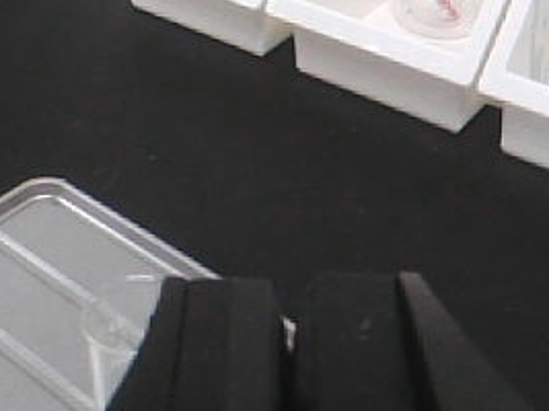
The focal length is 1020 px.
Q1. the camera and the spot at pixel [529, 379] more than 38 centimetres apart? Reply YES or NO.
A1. YES.

